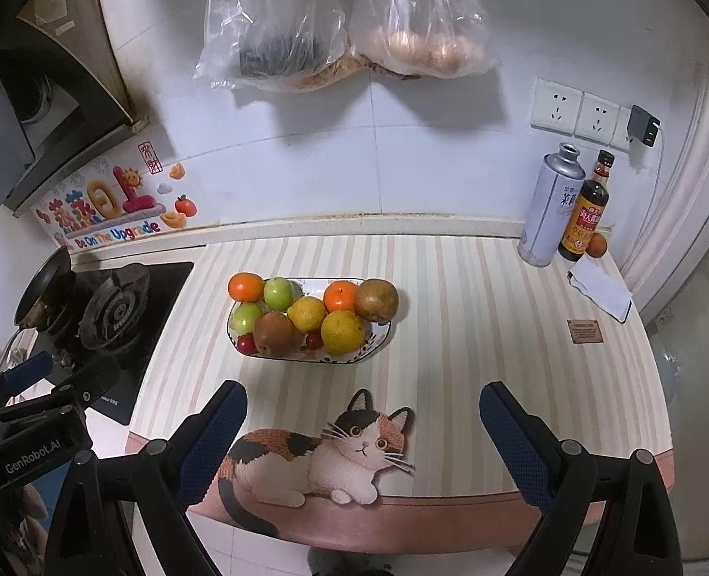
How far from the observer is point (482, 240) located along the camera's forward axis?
0.570m

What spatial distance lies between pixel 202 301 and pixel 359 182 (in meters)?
0.390

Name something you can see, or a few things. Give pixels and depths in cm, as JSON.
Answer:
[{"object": "dark sauce bottle", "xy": [586, 209], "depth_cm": 41.4}, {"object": "patterned oval dish", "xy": [381, 334], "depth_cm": 44.1}, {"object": "grey can", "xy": [552, 203], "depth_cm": 40.5}, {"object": "small orange", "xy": [596, 245], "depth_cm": 47.4}]

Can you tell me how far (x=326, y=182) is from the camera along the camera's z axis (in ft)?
1.763

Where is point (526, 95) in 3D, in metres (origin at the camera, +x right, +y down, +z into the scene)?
(0.267, -0.308, 0.341)

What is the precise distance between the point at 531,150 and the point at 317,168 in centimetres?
38.7

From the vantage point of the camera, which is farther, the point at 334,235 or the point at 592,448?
the point at 334,235

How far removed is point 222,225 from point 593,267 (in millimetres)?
815

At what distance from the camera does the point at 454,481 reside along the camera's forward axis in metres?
0.311

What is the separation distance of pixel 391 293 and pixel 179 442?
0.366 meters

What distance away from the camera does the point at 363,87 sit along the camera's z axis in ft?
1.262

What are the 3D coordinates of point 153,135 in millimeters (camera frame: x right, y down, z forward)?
(-406, -312, 445)

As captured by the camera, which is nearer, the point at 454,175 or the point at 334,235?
the point at 454,175

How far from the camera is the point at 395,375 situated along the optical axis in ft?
1.381

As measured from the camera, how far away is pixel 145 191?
22.01 inches

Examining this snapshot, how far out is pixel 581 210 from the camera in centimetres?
42.6

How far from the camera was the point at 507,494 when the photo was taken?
28.5cm

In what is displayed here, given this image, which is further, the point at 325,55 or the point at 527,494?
the point at 325,55
